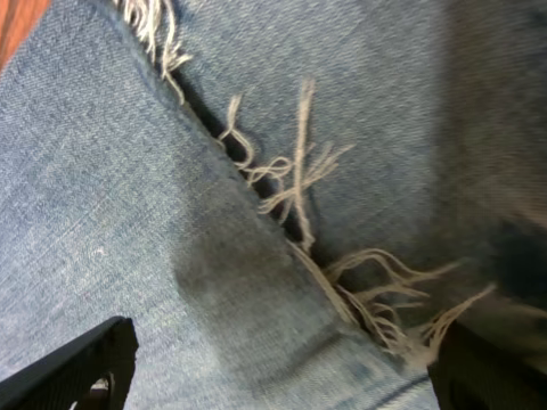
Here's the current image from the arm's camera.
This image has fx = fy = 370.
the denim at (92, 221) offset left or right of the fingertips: left by 0.061 metres
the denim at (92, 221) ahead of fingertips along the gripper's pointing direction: 0.035 metres
